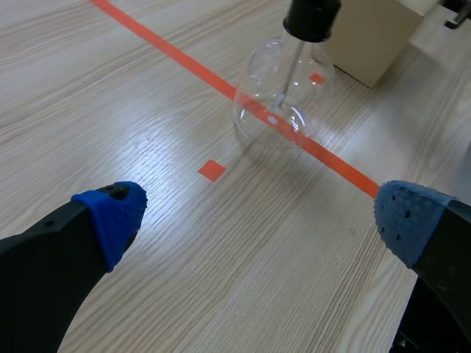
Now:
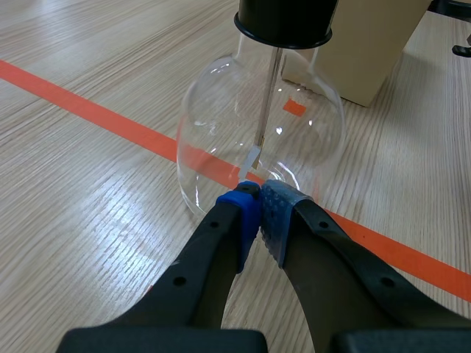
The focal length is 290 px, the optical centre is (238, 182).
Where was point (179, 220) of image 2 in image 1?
[227, 132]
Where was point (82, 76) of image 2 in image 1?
[174, 31]
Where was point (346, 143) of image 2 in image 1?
[347, 109]
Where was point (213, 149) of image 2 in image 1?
[257, 95]
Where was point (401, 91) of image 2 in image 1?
[404, 81]
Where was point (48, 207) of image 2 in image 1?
[156, 109]
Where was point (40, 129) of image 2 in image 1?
[150, 63]
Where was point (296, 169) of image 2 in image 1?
[306, 118]
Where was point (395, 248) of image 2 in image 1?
[355, 174]
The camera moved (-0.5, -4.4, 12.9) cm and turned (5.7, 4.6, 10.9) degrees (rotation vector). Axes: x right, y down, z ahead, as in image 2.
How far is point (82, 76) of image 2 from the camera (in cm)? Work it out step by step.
Match in image 1: (174, 31)
Lens distortion: small
With the camera's turn undone = (174, 31) rotated by (-5.7, -4.6, -10.9) degrees = (128, 79)
Disparity in x = 128 − 82 = 46 px
Pixels from centre = 128 − 238 = -110 px
Depth = (focal length × move right − pixels from centre × move ahead) ÷ disparity = (290 × (-0.5) − (-110) × 12.9) ÷ 46 = (-145 − (-1419)) ÷ 46 = 1274 ÷ 46 = 27.7 cm
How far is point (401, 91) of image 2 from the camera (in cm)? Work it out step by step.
Match in image 1: (404, 81)
Lens distortion: small
With the camera's turn undone = (404, 81) rotated by (-5.7, -4.6, -10.9) degrees = (352, 90)
Disparity in x = 352 − 401 = -49 px
Pixels from centre = 352 − 238 = 114 px
Depth = (focal length × move right − pixels from centre × move ahead) ÷ disparity = (290 × (-0.5) − 114 × 12.9) ÷ (-49) = (-145 − 1470.6) ÷ (-49) = -1615.6 ÷ (-49) = 33.0 cm
